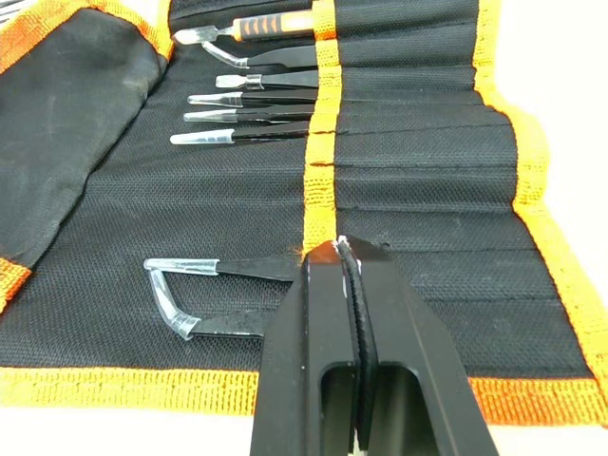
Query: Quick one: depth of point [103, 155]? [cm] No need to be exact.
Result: roughly 15 cm
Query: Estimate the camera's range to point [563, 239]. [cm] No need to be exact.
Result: roughly 11 cm
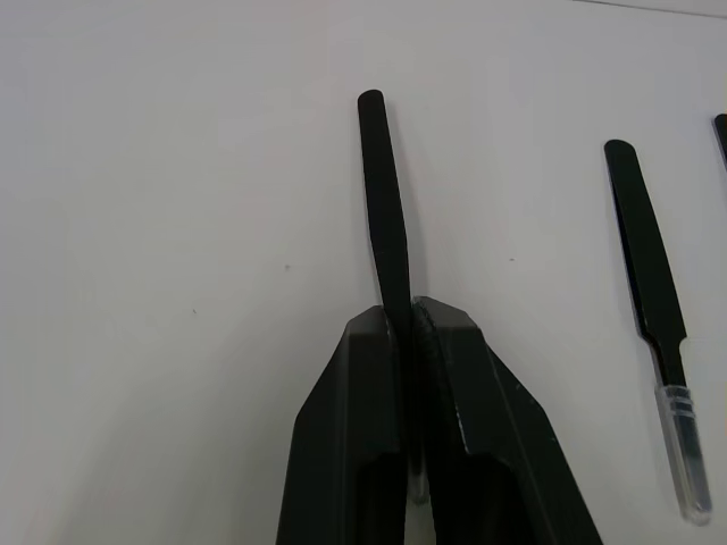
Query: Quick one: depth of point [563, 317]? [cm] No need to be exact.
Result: roughly 11 cm
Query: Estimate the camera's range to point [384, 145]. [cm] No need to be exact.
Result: roughly 13 cm
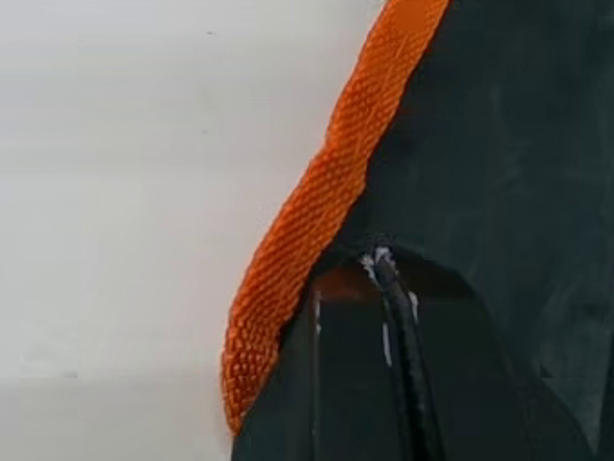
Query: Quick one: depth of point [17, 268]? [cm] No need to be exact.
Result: roughly 10 cm
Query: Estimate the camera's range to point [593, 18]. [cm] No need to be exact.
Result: roughly 14 cm
